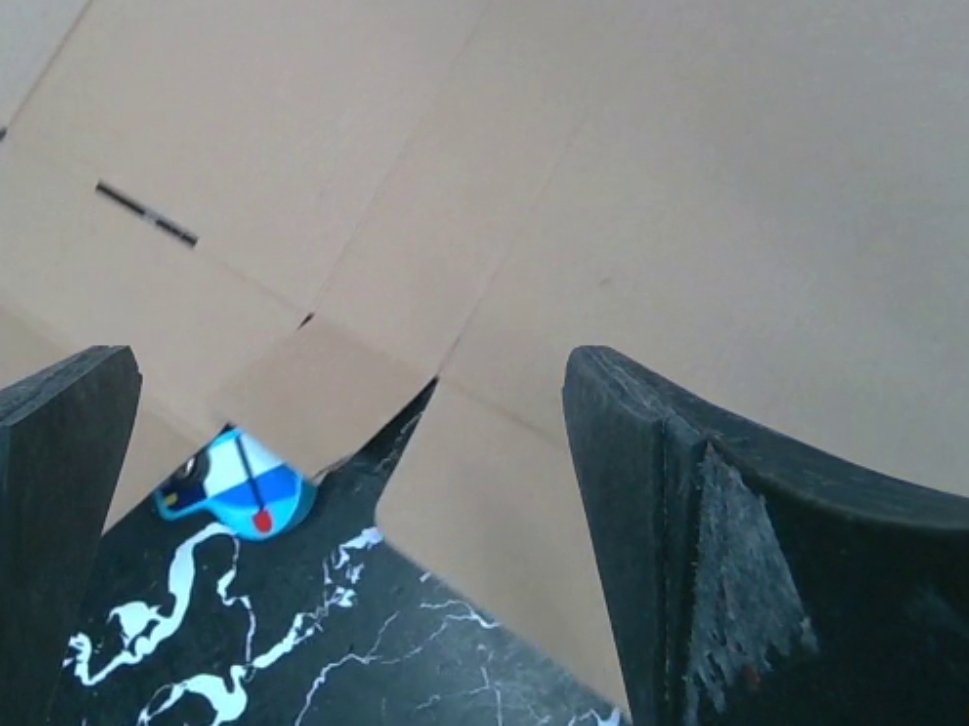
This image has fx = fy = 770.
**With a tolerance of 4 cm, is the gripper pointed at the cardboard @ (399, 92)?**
No

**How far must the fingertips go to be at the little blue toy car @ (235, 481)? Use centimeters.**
Around 16.2 cm to the little blue toy car @ (235, 481).

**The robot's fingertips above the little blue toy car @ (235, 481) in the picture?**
Yes.

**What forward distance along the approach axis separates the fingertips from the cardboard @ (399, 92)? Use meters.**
Approx. 0.181 m.

